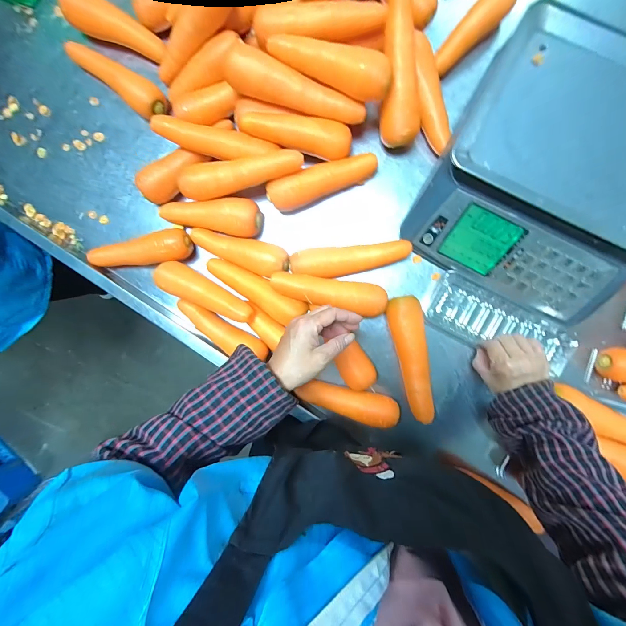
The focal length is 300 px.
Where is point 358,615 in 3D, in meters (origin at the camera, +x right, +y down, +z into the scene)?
(0.023, 0.150, 0.149)

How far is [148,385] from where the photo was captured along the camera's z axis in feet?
5.414

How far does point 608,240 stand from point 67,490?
653mm

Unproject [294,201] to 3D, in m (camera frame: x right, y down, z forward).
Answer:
(-0.029, -0.182, 0.486)

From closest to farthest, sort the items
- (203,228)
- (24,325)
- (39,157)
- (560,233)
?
(560,233)
(203,228)
(39,157)
(24,325)

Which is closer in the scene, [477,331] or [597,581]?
[597,581]

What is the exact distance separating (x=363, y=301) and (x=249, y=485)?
30.3cm

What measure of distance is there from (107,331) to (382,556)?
185.9cm

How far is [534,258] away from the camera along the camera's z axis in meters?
0.450

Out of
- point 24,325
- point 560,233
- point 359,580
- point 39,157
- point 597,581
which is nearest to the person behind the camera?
point 359,580

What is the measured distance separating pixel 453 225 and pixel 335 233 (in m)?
0.234

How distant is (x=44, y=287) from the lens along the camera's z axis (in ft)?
2.585

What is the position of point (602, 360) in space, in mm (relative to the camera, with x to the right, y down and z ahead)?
(464, 76, 480)

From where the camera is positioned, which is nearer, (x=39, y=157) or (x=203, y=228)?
(x=203, y=228)

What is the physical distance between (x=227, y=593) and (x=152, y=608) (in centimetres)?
3.5

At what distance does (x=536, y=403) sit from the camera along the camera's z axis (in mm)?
393

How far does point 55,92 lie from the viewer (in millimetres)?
567

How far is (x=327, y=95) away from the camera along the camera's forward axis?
1.448 feet

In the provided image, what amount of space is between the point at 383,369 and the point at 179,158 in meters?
0.505

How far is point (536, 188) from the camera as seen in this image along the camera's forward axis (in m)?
0.406

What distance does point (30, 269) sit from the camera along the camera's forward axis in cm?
75.5

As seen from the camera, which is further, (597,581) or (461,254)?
(461,254)

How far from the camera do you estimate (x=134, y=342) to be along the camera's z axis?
1561 millimetres
